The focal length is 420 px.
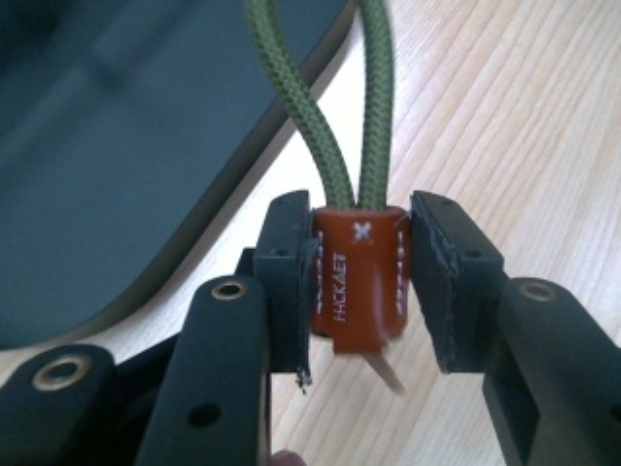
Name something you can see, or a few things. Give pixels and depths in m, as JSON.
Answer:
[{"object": "orange leather tag", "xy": [358, 282], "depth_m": 0.091}, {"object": "wooden table", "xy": [554, 146], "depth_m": 0.216}, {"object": "tray", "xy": [68, 146], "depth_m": 0.223}]

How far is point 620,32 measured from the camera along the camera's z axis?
0.231m

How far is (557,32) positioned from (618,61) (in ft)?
0.122

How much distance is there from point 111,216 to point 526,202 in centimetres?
21.0

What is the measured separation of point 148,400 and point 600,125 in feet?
0.826

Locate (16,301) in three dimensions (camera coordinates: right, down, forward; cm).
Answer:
(-13.9, 3.3, 20.6)

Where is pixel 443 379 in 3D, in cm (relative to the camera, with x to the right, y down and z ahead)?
(6.2, 6.8, 19.2)

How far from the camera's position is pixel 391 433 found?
0.615ft

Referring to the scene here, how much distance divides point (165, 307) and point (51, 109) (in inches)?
4.87

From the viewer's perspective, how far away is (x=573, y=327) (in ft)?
0.210

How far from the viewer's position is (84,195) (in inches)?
8.55

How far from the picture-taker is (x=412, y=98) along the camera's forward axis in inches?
8.84

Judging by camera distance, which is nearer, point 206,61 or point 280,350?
point 280,350

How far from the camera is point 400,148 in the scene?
0.716 feet

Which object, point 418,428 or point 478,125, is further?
point 478,125

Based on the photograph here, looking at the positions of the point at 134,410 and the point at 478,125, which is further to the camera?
the point at 478,125

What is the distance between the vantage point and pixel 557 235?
0.676 ft

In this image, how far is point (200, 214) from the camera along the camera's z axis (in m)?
0.194
